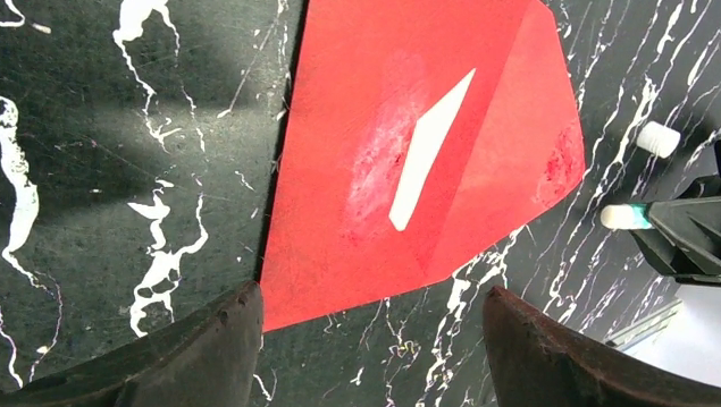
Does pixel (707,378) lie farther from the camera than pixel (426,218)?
yes
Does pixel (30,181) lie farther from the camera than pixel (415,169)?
no
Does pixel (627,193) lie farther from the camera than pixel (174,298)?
yes
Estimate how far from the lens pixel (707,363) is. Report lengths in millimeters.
709
